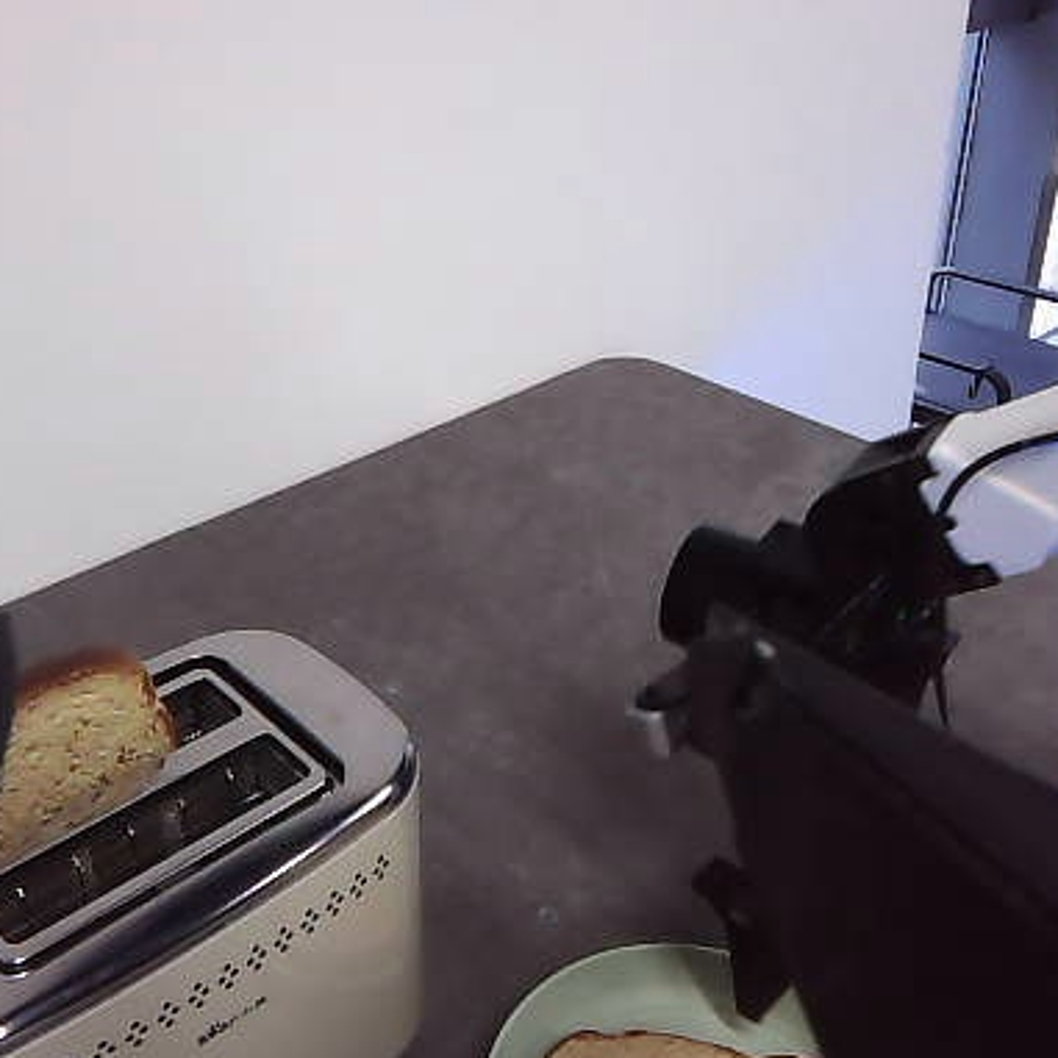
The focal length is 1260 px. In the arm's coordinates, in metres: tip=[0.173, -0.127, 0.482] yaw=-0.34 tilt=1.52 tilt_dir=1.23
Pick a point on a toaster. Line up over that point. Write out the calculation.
Toaster: at (234, 917)
Spot straight below the gripper: below the image
Gap right in the image ≈ -0.060 m
Gap up in the image ≈ 0.254 m
Image right, in the arm's axes = (cos(yaw), sin(yaw)) = (cos(-0.34), sin(-0.34)) = (0.943, -0.333)
Image up, in the arm's axes = (-sin(yaw), cos(yaw)) = (0.333, 0.943)
Move = gap right × image right + gap up × image up = -0.060 × (0.943, -0.333) + 0.254 × (0.333, 0.943) = (0.028, 0.260) m
New position = tip + move = (0.173, -0.127) + (0.028, 0.260) = (0.201, 0.133) m
Distance to move = √(0.028² + 0.260²) = 0.262 m
Lined up to begin with (within 0.02 m)? 0.262 ≥ 0.02, so no
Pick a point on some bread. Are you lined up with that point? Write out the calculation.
Bread: at (93, 737)
Spot straight below the gripper: below the image
Gap right in the image ≈ -0.125 m
Gap up in the image ≈ 0.328 m
Image right, in the arm's axes = (cos(yaw), sin(yaw)) = (cos(-0.34), sin(-0.34)) = (0.943, -0.333)
Image up, in the arm's axes = (-sin(yaw), cos(yaw)) = (0.333, 0.943)
Move = gap right × image right + gap up × image up = -0.125 × (0.943, -0.333) + 0.328 × (0.333, 0.943) = (-0.009, 0.351) m
New position = tip + move = (0.173, -0.127) + (-0.009, 0.351) = (0.164, 0.224) m
Distance to move = √((-0.009)² + 0.351²) = 0.351 m
Lined up (within 0.02 m)? 0.351 ≥ 0.02, so no
